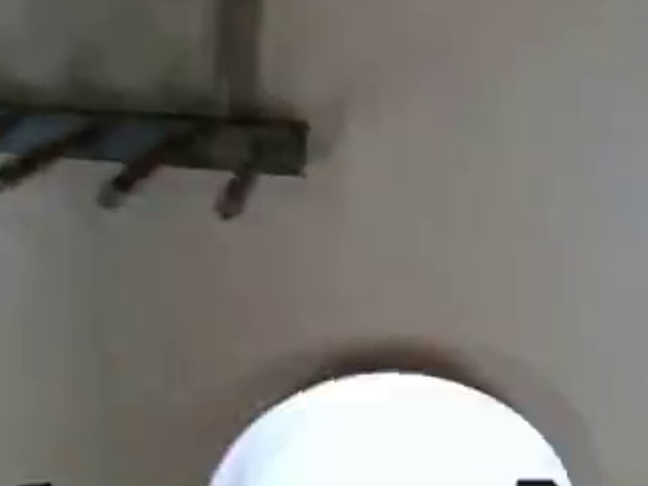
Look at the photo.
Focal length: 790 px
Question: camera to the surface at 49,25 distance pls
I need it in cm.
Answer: 33.7 cm

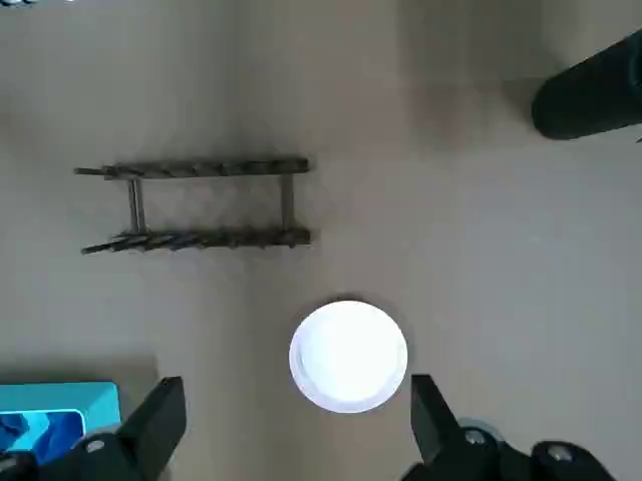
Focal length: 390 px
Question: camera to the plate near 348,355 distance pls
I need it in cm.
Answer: 62.3 cm

